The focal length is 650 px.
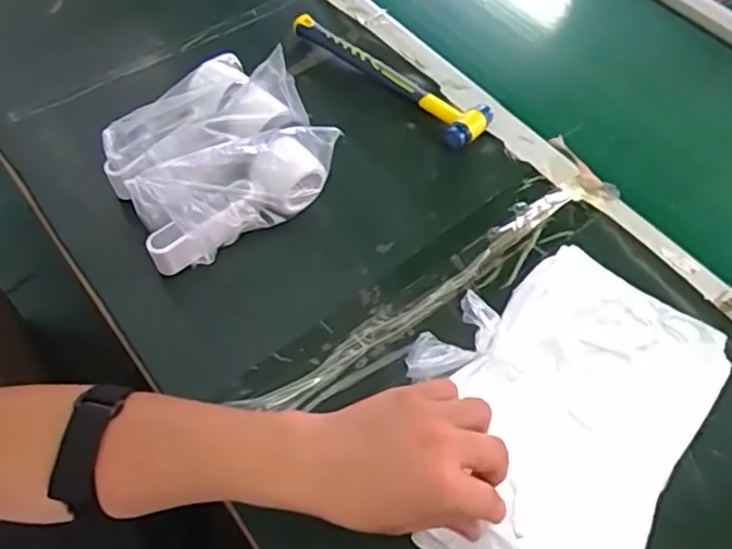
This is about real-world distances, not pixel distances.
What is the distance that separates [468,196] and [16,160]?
43.6 centimetres

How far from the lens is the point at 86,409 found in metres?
0.37

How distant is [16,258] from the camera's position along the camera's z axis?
5.098ft

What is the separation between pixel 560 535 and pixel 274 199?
33.7cm

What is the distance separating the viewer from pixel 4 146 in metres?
0.61

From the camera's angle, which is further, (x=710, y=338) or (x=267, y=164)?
(x=267, y=164)

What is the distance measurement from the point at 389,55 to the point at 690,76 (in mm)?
336

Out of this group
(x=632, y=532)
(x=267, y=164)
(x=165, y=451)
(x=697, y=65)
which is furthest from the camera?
(x=697, y=65)

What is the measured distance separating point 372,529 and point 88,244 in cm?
37.5

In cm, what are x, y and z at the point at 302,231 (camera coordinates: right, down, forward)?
(-5.8, -4.0, 59.4)

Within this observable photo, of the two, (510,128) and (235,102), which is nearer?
(235,102)

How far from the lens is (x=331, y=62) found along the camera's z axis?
2.322ft

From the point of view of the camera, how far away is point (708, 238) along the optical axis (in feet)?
2.06

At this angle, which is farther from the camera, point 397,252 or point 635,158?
point 635,158

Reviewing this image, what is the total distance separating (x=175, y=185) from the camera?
50.9 cm

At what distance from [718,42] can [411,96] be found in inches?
15.72

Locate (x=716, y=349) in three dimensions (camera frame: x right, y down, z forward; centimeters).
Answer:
(25.3, 5.4, 48.3)

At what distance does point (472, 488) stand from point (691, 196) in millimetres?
432

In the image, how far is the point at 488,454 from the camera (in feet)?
1.26

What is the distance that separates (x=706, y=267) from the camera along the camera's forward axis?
600mm

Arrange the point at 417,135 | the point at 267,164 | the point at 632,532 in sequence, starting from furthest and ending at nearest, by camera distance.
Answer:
the point at 417,135 → the point at 267,164 → the point at 632,532

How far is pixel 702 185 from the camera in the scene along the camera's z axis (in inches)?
25.87

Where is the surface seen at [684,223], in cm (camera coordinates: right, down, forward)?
(30.5, -4.9, 63.5)
